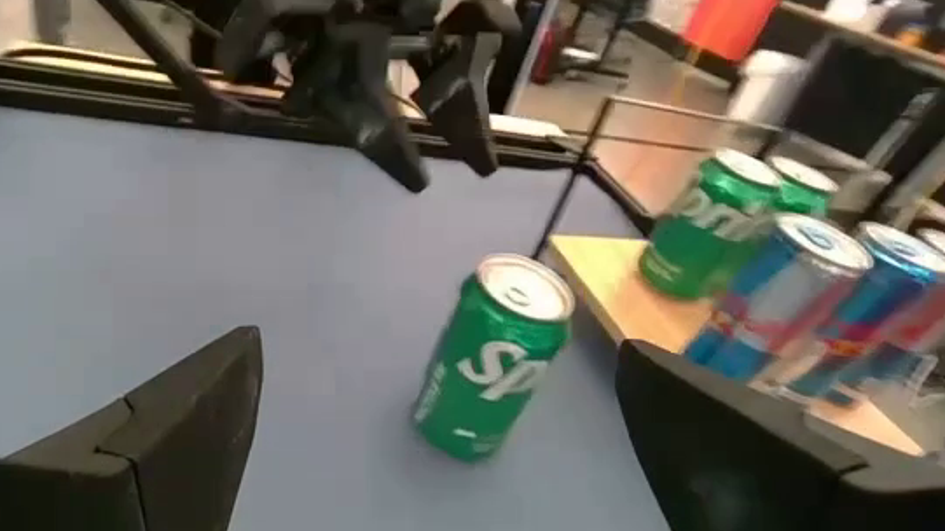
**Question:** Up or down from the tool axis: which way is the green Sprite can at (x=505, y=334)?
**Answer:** Down.

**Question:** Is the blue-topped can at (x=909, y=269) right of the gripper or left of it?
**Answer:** Right.

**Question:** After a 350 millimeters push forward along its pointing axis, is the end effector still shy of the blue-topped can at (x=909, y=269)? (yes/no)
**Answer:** No.

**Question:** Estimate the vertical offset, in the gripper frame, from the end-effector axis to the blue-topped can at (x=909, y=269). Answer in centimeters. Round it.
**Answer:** Down 7 centimeters.

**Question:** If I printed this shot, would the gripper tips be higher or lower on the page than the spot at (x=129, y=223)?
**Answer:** Lower.

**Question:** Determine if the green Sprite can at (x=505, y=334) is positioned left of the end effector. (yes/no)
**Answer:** No.

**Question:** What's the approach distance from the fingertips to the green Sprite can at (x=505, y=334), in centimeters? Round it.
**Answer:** 17 centimeters.

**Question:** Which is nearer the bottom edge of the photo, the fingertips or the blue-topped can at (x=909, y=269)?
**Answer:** The fingertips.

